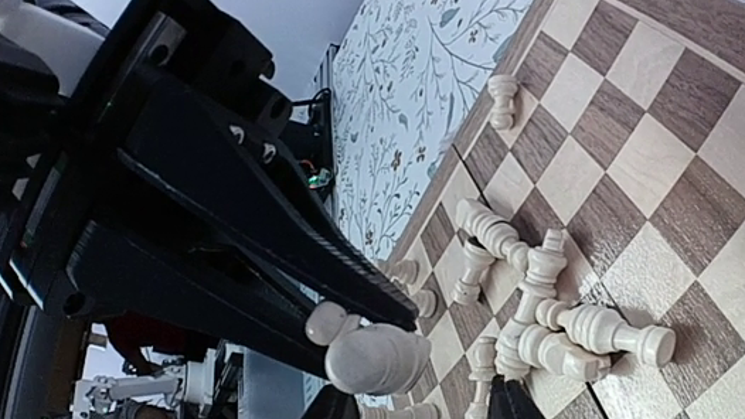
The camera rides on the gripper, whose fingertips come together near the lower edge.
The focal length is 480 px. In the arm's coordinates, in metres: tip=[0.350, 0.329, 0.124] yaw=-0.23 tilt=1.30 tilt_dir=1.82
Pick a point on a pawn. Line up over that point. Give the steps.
Pawn: at (377, 357)
Where the gripper would land: (659, 388)
Offset right in the picture: about 0.000 m
Offset up in the picture: about 0.009 m
Picture right, in the arm's axes = (cos(yaw), sin(yaw)) = (cos(-0.23), sin(-0.23)) = (0.974, -0.228)
Picture up, in the arm's axes = (-sin(yaw), cos(yaw)) = (0.228, 0.974)
Move = offset right * picture right + offset up * picture up = 0.000 * (0.974, -0.228) + 0.009 * (0.228, 0.974) = (0.002, 0.009) m
New position = tip + move = (0.350, 0.329) + (0.002, 0.009) = (0.352, 0.338) m
Distance to move = sqrt(0.002^2 + 0.009^2) = 0.009 m
Lined up before moving (within 0.02 m)? 0.009 < 0.02, so yes
